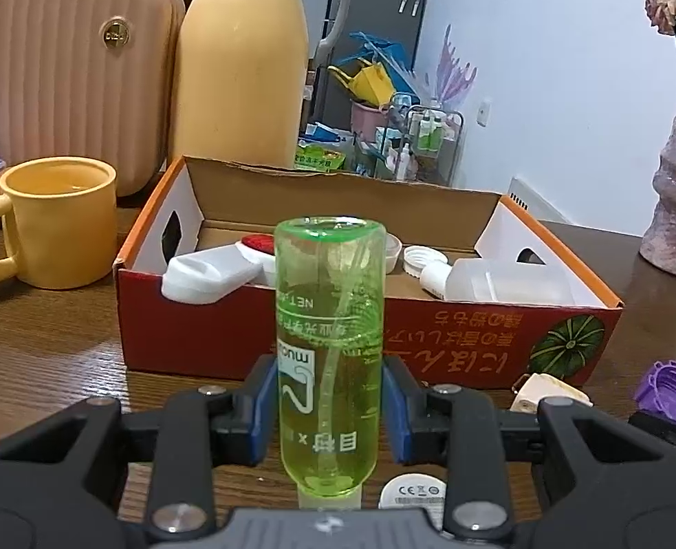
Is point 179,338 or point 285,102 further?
point 285,102

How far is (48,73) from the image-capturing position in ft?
1.365

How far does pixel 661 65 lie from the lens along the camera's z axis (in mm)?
897

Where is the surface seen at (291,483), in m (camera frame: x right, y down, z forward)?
(-0.023, 0.106, 0.244)

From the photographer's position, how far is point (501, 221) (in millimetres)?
500

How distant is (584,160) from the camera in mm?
1210

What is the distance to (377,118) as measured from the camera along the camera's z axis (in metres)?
2.505

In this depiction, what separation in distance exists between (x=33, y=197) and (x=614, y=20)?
1317mm

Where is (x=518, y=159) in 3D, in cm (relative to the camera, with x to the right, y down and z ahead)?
(59.0, -36.8, 158.0)

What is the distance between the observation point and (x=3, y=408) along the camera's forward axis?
23.7 centimetres

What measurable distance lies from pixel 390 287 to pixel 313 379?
31.1 cm

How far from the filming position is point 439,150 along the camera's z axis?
6.691 ft

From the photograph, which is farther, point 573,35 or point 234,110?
point 573,35

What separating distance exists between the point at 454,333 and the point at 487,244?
239mm

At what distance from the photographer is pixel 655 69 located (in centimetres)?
91.7

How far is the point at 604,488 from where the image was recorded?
0.063m

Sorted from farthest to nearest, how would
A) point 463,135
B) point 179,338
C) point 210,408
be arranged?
point 463,135 > point 179,338 > point 210,408

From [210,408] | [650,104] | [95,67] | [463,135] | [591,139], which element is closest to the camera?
[210,408]

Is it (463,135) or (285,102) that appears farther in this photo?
(463,135)

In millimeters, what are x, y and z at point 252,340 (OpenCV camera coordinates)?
(-48, 38, 287)

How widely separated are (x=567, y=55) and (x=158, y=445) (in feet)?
5.043

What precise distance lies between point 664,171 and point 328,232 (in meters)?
0.650

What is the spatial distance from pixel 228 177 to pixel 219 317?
227 mm
